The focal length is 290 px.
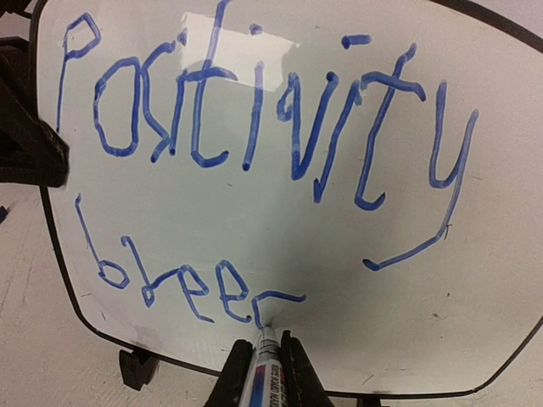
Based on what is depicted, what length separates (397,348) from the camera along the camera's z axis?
5.46 inches

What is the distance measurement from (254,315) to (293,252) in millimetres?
44

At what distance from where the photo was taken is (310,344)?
0.476ft

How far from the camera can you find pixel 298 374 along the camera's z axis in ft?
0.23

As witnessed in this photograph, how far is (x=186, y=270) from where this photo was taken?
135 millimetres

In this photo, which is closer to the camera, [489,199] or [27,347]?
[489,199]

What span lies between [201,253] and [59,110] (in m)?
0.10

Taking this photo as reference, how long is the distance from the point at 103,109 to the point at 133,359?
15.0 centimetres

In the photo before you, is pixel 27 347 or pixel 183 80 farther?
pixel 27 347

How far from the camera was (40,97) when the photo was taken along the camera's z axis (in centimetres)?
10.8

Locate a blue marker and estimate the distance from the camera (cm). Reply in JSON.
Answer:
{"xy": [267, 373], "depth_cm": 7.1}

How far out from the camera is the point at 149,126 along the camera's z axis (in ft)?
0.35

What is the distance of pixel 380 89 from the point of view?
9.0 centimetres

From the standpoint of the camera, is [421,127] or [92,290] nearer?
[421,127]

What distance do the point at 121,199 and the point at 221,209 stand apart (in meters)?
0.05

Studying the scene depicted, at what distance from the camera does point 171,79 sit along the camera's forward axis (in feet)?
0.32

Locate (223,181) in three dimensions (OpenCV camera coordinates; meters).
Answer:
(-0.016, -0.010, 0.113)

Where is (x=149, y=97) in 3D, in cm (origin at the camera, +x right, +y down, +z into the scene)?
(-4.5, -4.2, 10.2)

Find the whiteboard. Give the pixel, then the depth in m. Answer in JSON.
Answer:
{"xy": [475, 281], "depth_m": 0.115}
